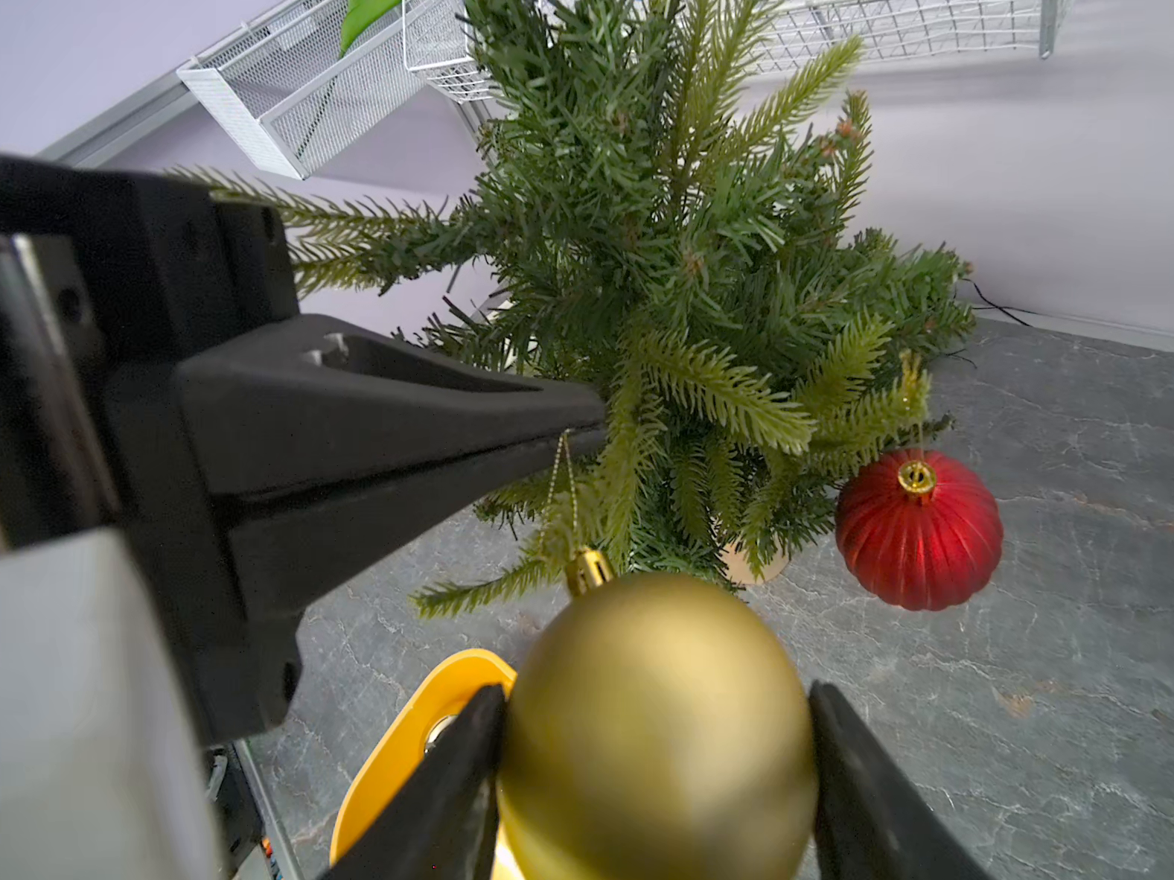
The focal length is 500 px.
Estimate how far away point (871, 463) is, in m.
0.184
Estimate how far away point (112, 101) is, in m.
0.514
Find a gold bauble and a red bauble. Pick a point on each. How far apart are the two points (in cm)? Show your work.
Gold bauble: at (656, 749), depth ≈ 7.0 cm
Red bauble: at (920, 523), depth ≈ 16.9 cm
Difference across the image ≈ 9.1 cm
Depth difference = 16.9 - 7.0 = 9.9 cm
Straight-line distance = √(difference across the image² + depth difference²) = √(9.1² + 9.9²) = 13.4 cm
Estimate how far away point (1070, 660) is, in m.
0.318
